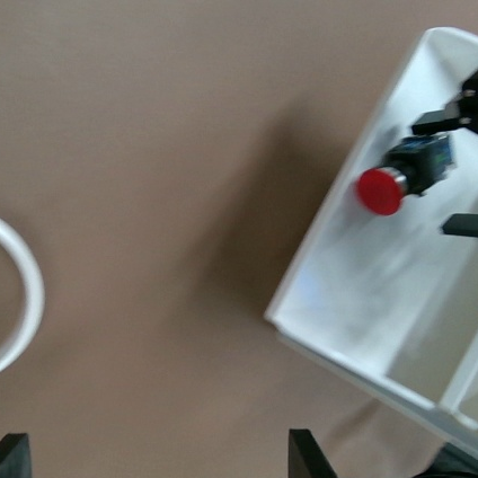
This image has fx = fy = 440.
**how much do i slide the jaws over and up or down so they're lined up on the button
1. right by 17.0 cm / up by 11.6 cm
2. right by 17.0 cm / down by 11.6 cm
3. left by 17.0 cm / down by 11.6 cm
4. left by 17.0 cm / up by 11.6 cm**
1

**How far ahead along the tool axis is the button from the TCP?
1. 10.8 cm
2. 20.9 cm
3. 5.6 cm**
2

**How far are the pincers' tips from the drawer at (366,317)?
1. 33.4 cm
2. 16.2 cm**
1

